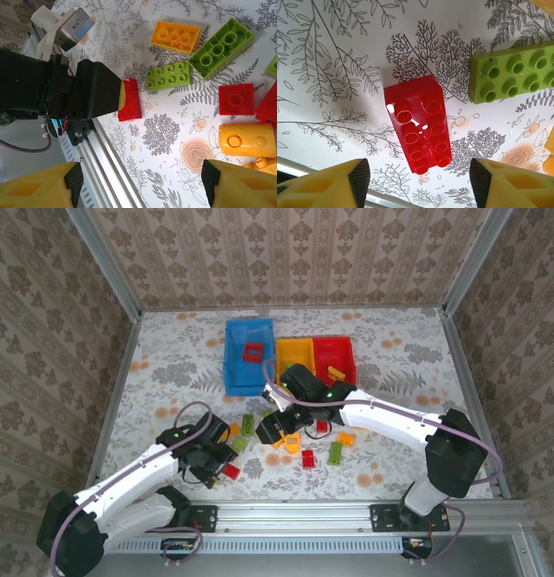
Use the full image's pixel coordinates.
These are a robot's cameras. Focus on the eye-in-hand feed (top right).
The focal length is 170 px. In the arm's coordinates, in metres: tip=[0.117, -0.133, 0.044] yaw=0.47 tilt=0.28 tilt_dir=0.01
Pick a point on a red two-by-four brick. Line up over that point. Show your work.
Red two-by-four brick: pixel (417, 123)
Going straight down, the gripper lands at: (413, 146)
Gap right in the picture ≈ 0.003 m
Gap up in the picture ≈ 0.017 m
Picture right, in the arm's axes = (cos(yaw), sin(yaw)) = (cos(0.47), sin(0.47)) = (0.892, 0.453)
Picture up, in the arm's axes = (-sin(yaw), cos(yaw)) = (-0.453, 0.892)
Move = gap right * picture right + gap up * picture up = 0.003 * (0.892, 0.453) + 0.017 * (-0.453, 0.892) = (-0.005, 0.017) m
New position = tip + move = (0.117, -0.133) + (-0.005, 0.017) = (0.112, -0.116) m
Length of the move = sqrt((-0.005)^2 + 0.017^2) = 0.018 m
Lined up before the move (within 0.02 m)? 0.018 < 0.02, so yes
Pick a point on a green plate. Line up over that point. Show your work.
Green plate: pixel (513, 71)
Going straight down, the gripper lands at: (413, 146)
Gap right in the picture ≈ 0.065 m
Gap up in the picture ≈ 0.040 m
Picture right, in the arm's axes = (cos(yaw), sin(yaw)) = (cos(0.47), sin(0.47)) = (0.892, 0.453)
Picture up, in the arm's axes = (-sin(yaw), cos(yaw)) = (-0.453, 0.892)
Move = gap right * picture right + gap up * picture up = 0.065 * (0.892, 0.453) + 0.040 * (-0.453, 0.892) = (0.040, 0.065) m
New position = tip + move = (0.117, -0.133) + (0.040, 0.065) = (0.157, -0.068) m
Length of the move = sqrt(0.040^2 + 0.065^2) = 0.076 m
Lined up before the move (within 0.02 m)? 0.076 >= 0.02, so no
